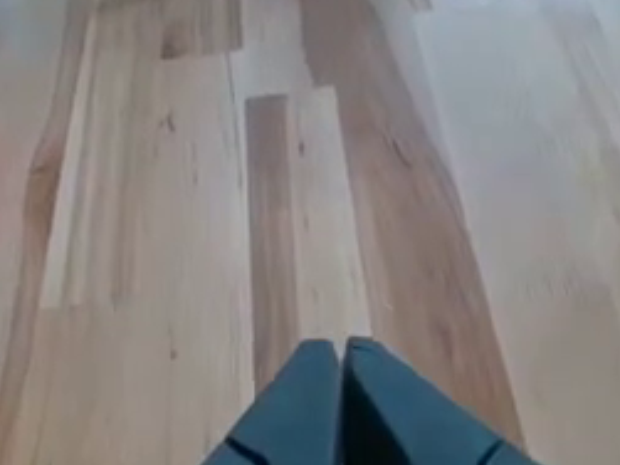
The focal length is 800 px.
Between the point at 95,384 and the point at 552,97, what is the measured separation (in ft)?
0.766

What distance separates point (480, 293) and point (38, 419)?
0.554 ft

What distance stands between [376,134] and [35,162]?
16.2cm

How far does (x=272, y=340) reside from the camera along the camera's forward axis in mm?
300

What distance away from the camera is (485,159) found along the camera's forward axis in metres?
0.348

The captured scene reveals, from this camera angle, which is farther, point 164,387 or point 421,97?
point 421,97

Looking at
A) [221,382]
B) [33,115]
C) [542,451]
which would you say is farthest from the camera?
[33,115]

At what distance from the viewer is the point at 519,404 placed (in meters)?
0.273

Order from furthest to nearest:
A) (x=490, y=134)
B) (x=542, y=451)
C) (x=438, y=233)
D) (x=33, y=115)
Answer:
(x=33, y=115)
(x=490, y=134)
(x=438, y=233)
(x=542, y=451)

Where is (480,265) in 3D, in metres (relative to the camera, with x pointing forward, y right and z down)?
(0.312, 0.065, 0.013)

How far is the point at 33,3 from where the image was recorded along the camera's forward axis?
1.535ft

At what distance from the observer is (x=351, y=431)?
0.290ft

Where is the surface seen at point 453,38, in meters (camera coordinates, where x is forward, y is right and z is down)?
(0.404, 0.070, -0.096)

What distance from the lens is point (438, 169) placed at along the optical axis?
347mm

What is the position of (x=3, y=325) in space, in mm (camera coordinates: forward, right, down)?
(317, -123, 37)

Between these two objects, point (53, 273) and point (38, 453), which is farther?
point (53, 273)

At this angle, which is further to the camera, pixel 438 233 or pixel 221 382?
pixel 438 233

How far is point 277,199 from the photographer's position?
0.346 meters

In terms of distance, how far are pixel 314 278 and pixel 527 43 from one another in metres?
0.169

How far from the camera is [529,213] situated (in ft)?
1.071

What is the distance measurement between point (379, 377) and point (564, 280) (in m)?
0.227

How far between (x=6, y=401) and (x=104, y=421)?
0.135 feet

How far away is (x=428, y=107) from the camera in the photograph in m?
0.373
